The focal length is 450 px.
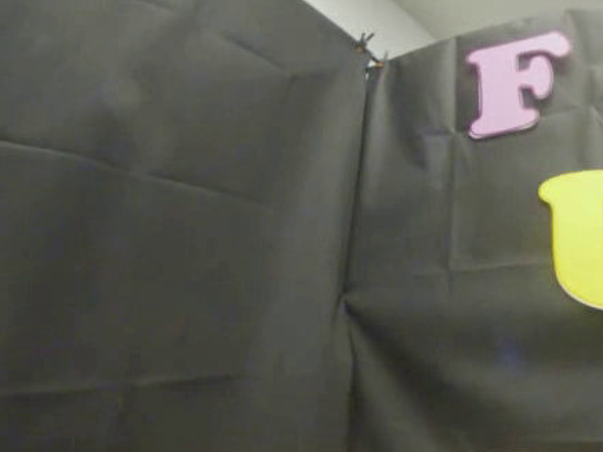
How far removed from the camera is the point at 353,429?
96.2 cm

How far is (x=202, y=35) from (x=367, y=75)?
680 millimetres

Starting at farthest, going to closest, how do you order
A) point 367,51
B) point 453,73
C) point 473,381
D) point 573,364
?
point 367,51 → point 453,73 → point 473,381 → point 573,364

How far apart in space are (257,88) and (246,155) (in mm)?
234

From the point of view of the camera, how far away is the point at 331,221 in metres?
1.145

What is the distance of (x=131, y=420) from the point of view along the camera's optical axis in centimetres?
68.4

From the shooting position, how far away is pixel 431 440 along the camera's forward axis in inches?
33.50

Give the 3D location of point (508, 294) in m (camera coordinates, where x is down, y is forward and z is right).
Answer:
(0.155, 0.814, 0.418)

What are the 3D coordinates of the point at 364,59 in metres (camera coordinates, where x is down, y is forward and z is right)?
(-0.695, 1.535, 0.173)

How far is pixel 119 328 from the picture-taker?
2.446 feet

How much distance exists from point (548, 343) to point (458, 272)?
0.907ft

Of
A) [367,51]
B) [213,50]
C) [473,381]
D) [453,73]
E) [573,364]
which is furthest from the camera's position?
[367,51]

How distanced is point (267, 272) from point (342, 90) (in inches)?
29.24

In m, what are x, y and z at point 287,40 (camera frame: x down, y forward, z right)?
(-0.639, 1.272, -0.101)

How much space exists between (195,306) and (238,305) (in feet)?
0.327

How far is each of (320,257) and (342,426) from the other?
0.460 m

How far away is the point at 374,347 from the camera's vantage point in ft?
3.276

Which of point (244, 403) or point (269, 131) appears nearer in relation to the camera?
point (244, 403)

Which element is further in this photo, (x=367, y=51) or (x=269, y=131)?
(x=367, y=51)

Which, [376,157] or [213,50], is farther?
[376,157]

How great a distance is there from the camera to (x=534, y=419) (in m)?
0.677

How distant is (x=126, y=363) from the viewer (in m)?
0.727

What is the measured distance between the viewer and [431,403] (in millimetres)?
870
